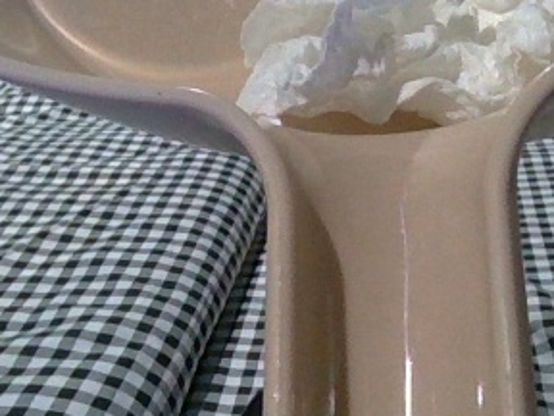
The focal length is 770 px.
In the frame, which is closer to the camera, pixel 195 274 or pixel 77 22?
pixel 77 22

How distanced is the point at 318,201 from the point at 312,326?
1.8 cm

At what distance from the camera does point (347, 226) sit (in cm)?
9.8

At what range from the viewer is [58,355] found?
49.1cm

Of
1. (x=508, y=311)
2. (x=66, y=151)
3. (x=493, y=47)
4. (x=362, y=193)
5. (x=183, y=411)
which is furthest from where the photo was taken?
(x=66, y=151)

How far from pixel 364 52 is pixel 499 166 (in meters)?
0.051

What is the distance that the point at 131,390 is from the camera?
0.474 metres

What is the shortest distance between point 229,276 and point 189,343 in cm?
11.2

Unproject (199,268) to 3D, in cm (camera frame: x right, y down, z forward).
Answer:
(-6.1, 4.8, 61.1)

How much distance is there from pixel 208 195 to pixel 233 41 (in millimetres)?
535

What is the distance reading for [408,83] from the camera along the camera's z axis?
0.422ft

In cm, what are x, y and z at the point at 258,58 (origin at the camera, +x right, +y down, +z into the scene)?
(-0.3, -2.9, 15.4)

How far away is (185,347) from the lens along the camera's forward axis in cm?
53.9

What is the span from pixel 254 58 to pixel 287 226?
0.076m

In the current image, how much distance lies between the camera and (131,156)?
0.803m

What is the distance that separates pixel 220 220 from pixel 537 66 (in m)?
0.565

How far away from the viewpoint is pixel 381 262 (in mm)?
95

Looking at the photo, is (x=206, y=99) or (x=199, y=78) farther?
(x=199, y=78)

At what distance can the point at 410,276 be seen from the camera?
9.3 cm

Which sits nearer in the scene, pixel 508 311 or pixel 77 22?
pixel 508 311

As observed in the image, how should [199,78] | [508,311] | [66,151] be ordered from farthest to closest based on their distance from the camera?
[66,151] > [199,78] > [508,311]

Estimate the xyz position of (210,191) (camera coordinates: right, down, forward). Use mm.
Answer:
(-61, -14, 716)

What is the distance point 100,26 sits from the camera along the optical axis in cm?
18.7
